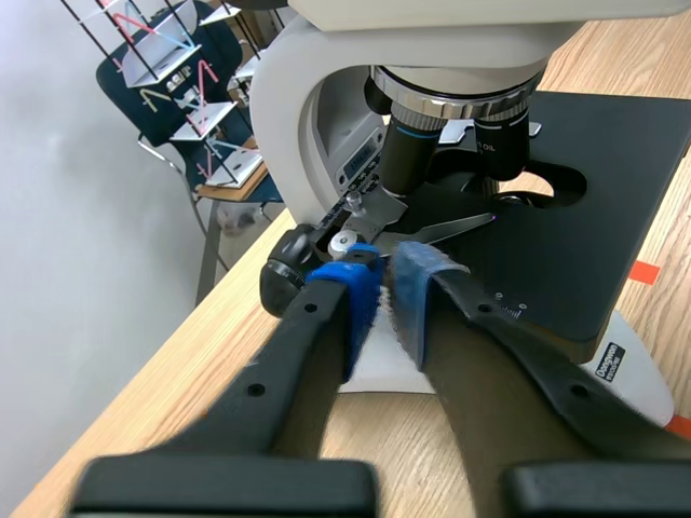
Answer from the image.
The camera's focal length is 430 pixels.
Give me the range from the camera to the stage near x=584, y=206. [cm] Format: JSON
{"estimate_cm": 17.2}

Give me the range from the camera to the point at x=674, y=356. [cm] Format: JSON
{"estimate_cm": 29.3}

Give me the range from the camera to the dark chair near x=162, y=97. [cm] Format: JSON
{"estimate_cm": 111.0}

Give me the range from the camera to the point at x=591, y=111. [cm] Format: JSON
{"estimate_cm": 20.4}

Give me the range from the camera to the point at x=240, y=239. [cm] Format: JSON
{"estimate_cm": 155.2}

